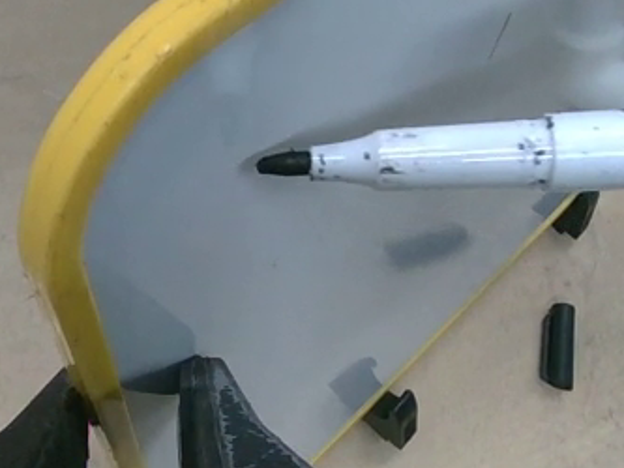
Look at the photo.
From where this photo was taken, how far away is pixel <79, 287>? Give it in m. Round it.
0.10
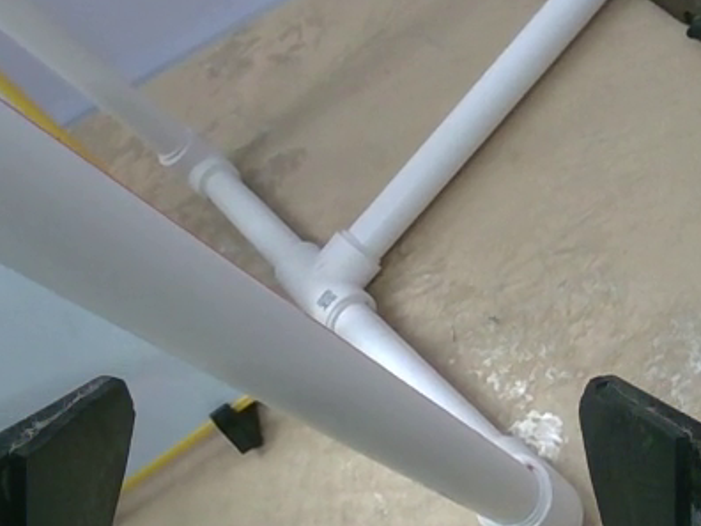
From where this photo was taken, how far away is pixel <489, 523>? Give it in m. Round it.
0.29
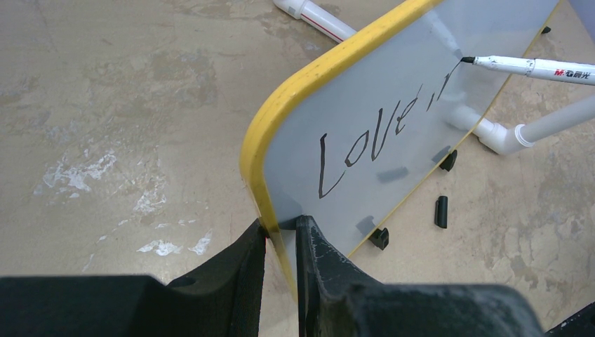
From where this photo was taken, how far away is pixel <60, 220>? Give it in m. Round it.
0.29
